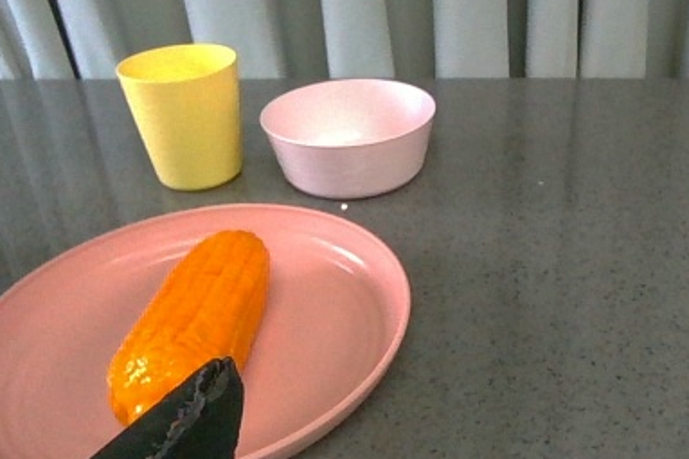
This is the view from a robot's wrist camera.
(1) If I pad the canvas so the corn ends up centred, which side needs the extra padding, left or right?
Solution: left
(2) Which of the yellow cup or the corn sits with a smaller gap to the image's upper border?
Solution: the yellow cup
(3) A robot reported the yellow cup as the less distant object compared with the corn. Was that report accurate?
Solution: no
(4) Suppose one were moved onto the camera's line of sight to the other, both keeping their distances. Which of the corn or the yellow cup would do the blocking?
Solution: the corn
(5) From the viewpoint of someone looking out from the camera, is the plate at 27,409 on their right or left?
Solution: left
